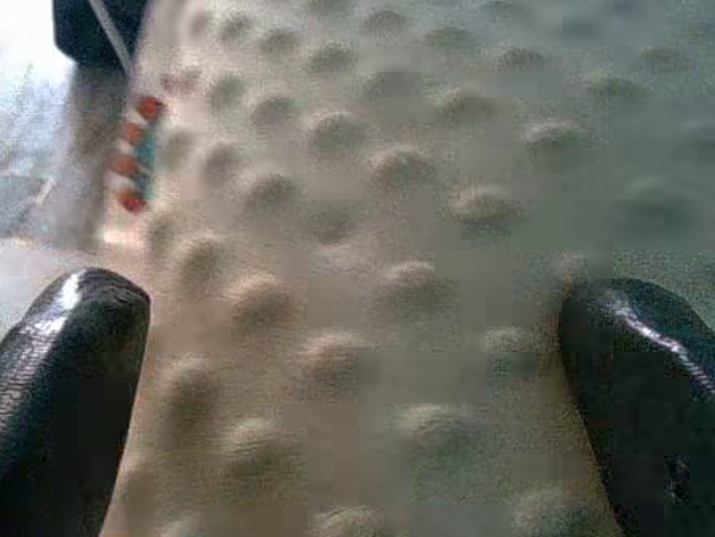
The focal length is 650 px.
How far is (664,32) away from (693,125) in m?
0.033

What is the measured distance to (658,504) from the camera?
7.6 cm

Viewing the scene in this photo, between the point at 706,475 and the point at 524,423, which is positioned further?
the point at 524,423

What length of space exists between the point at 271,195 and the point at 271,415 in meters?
0.044

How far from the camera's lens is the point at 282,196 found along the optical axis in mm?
122

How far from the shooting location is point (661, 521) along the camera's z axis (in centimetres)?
7.5

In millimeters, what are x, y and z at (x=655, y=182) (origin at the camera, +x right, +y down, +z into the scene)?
(52, -15, 119)

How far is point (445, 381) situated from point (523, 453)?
0.015m

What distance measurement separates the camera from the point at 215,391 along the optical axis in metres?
0.100

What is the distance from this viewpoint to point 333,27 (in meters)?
0.155

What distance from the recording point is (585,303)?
3.78 inches

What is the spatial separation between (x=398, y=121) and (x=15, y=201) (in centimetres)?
71.7

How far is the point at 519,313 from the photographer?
0.106 metres

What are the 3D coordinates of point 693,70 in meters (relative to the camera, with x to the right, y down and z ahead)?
(0.069, -0.040, 0.138)

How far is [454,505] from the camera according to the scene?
89 millimetres

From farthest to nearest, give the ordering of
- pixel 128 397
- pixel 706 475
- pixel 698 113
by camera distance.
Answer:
pixel 698 113 → pixel 128 397 → pixel 706 475

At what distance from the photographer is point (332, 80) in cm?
14.1

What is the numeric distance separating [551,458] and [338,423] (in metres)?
0.030

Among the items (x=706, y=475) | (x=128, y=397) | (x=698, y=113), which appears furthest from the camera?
(x=698, y=113)

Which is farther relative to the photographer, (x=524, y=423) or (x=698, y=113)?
(x=698, y=113)

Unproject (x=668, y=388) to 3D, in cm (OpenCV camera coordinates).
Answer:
(3.5, 1.3, 7.5)

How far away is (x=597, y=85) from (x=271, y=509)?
104 mm

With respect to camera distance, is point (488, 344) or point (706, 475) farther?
point (488, 344)
